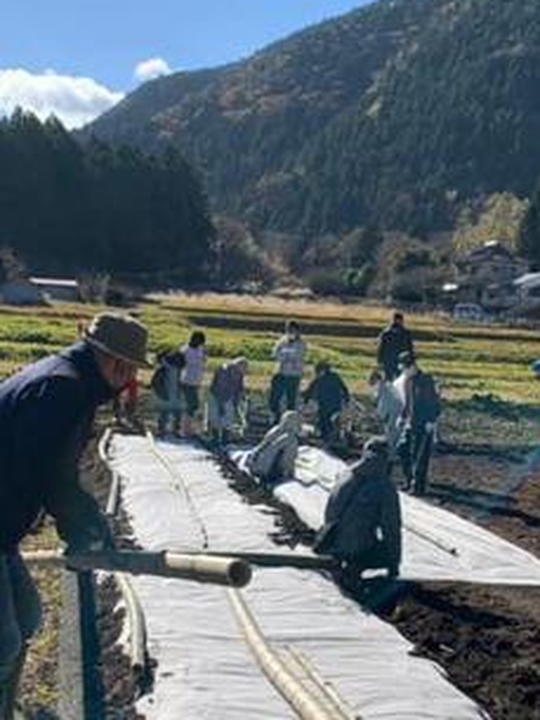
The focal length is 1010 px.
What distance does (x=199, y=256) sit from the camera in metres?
74.8

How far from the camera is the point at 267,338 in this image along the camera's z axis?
3307 centimetres

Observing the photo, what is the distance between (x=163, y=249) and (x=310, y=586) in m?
66.2

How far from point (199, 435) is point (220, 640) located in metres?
9.88

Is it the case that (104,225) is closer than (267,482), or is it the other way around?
(267,482)

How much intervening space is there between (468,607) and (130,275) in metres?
64.3

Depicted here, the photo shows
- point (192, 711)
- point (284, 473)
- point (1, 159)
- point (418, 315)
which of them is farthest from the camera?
point (1, 159)

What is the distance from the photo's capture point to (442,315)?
62553 millimetres

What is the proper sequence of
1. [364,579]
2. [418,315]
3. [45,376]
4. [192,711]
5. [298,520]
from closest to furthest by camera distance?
[45,376] < [192,711] < [364,579] < [298,520] < [418,315]

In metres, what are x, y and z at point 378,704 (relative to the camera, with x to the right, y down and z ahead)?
(0.59, 1.86, 5.30)

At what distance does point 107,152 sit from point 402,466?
64798 millimetres

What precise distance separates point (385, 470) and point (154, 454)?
628cm

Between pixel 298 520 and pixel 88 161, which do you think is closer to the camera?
pixel 298 520

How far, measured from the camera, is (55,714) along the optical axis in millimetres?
5086

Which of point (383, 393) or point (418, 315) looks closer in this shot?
point (383, 393)

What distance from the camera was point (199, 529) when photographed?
9.49 meters

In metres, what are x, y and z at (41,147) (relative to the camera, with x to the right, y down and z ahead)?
(-15.01, -13.60, 69.22)

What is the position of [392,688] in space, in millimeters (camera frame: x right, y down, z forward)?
(699, 1851, 5553)

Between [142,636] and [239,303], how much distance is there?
162ft

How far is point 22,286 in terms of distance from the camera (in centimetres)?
5089

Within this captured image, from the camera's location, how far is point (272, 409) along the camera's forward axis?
635 inches

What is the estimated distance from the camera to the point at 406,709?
17.1ft

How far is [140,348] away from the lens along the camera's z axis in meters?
3.83
